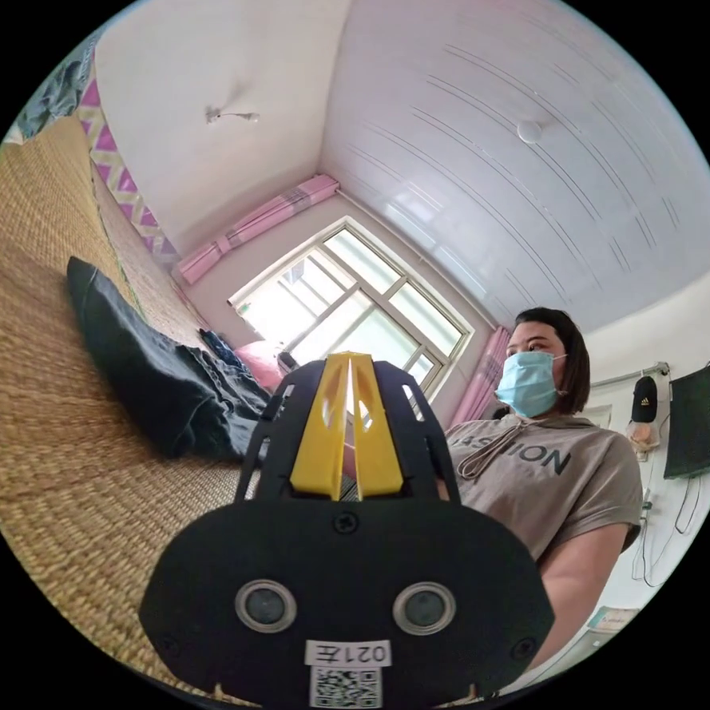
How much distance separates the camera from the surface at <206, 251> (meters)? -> 1.78
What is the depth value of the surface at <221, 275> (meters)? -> 1.95
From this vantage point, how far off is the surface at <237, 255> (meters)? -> 2.03
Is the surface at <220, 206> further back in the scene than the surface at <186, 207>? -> Yes.
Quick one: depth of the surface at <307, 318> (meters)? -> 2.27
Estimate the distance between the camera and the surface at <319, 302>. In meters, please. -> 2.34
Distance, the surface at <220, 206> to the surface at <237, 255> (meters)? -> 0.58
